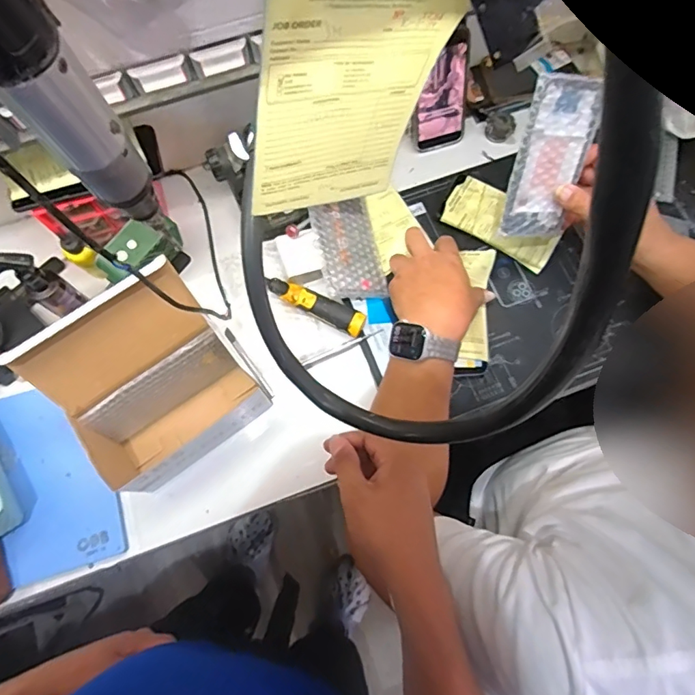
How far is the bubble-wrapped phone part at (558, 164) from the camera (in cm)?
54.7
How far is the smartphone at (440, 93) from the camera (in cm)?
66.7
